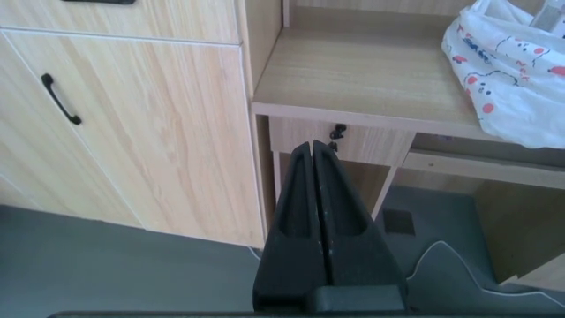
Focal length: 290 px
What's the depth to pixel x=145, y=281?
about 102.0 centimeters
Am I right that pixel x=134, y=248 is closer to the camera than pixel x=54, y=108, or not? True or false?
false
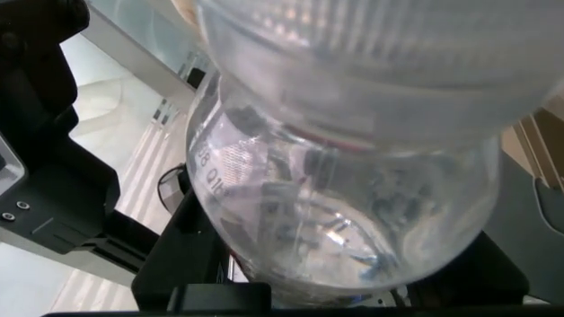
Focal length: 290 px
What's the depth to pixel x=559, y=201?
about 100.6 centimeters
Am I right that pixel x=554, y=129 is closer to the camera than pixel x=110, y=176, or not? True or false?
false
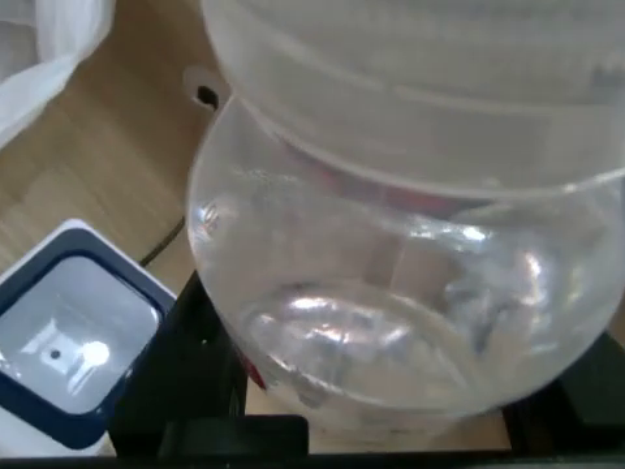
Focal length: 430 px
What's the depth to pixel x=77, y=344?
about 21.5 centimeters
Am I right that pixel x=201, y=95 is closer to the camera than pixel x=24, y=388, or not? True or false?
false
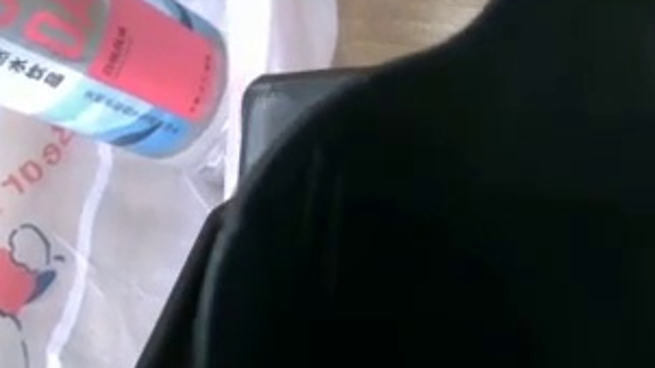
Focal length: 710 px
What's the depth to pixel x=349, y=5?
about 28.4 centimeters
Am I right that pixel x=22, y=14 is closer to the camera than pixel x=440, y=25, or not? True or false?
true
